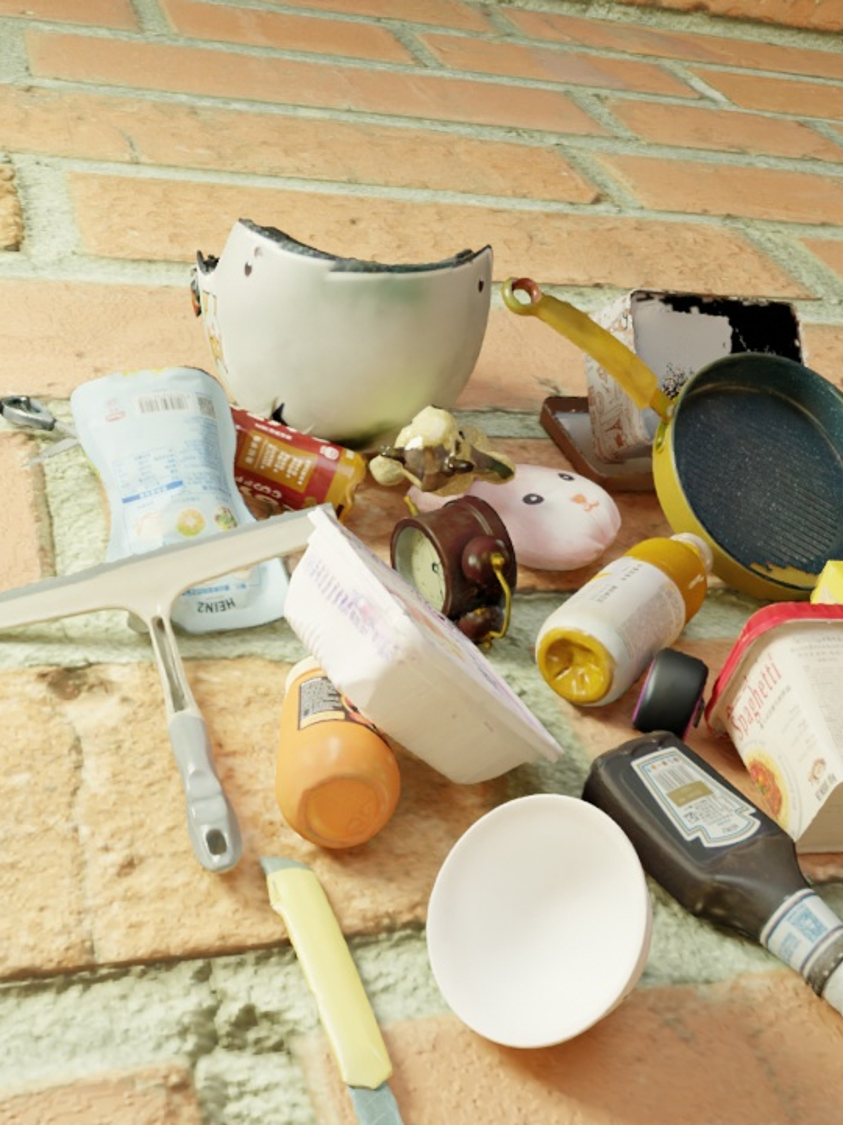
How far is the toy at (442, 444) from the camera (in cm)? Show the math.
Edge pixels: (372, 456), (513, 478)
Real span ≈ 10.1 cm
Span in pixels = √((513 - 372)² + (478 - 456)²) = 143 px
Focal length ≈ 1430 px
Distance from the camera = focal length × real span / span in pixels = 1430 × 10.1 / 143 = 101.0 cm
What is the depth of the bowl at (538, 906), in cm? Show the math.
Edge pixels: (535, 794), (535, 1049)
Real span ≈ 12.4 cm
Span in pixels = 1049 - 794 = 255 px
Distance from the camera = focal length × real span / span in pixels = 1430 × 12.4 / 255 = 69.5 cm
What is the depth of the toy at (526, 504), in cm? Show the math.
Edge pixels: (411, 486), (568, 571)
Real span ≈ 13.3 cm
Span in pixels = √((568 - 411)² + (571 - 486)²) = 179 px
Distance from the camera = focal length × real span / span in pixels = 1430 × 13.3 / 179 = 106.3 cm
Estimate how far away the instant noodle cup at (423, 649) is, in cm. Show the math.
Edge pixels: (308, 514), (555, 760)
Real span ≈ 19.6 cm
Span in pixels = √((555 - 308)² + (760 - 514)²) = 349 px
Distance from the camera = focal length × real span / span in pixels = 1430 × 19.6 / 349 = 80.3 cm
